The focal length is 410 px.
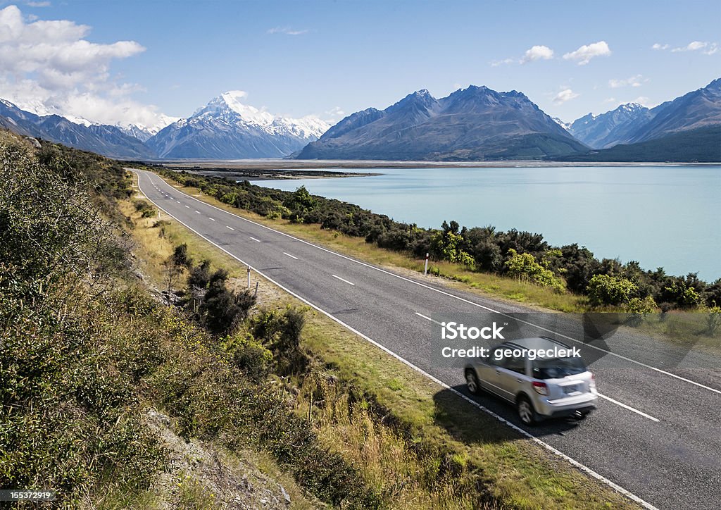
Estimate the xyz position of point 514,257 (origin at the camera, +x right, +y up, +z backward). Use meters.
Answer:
(9.05, -0.14, -24.28)

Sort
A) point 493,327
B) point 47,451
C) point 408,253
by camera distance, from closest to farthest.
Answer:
1. point 47,451
2. point 493,327
3. point 408,253

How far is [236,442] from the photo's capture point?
815cm

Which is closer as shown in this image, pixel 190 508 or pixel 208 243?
pixel 190 508

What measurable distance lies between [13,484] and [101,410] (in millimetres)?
1578

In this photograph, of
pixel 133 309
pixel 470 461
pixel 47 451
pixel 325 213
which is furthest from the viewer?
pixel 325 213

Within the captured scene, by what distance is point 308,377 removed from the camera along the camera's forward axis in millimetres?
13188

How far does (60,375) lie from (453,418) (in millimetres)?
8195

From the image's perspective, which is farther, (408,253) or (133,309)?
(408,253)

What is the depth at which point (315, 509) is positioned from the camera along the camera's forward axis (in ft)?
23.5

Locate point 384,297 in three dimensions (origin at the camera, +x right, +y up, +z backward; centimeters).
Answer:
(112, -201, -1953)

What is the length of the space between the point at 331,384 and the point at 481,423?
4.66 meters

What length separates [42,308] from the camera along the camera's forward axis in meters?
6.48

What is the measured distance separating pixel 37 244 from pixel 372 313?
39.0ft

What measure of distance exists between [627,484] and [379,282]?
15337 mm

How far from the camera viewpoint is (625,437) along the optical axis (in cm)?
901

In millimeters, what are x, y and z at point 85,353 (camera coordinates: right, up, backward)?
(-4187, -1506, -6289)

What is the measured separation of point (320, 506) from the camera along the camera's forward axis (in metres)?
7.32

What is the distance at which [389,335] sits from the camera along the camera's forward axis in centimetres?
1521

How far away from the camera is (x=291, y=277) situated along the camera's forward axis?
2267cm

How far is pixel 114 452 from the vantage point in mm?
5586

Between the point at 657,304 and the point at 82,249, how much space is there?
880 inches
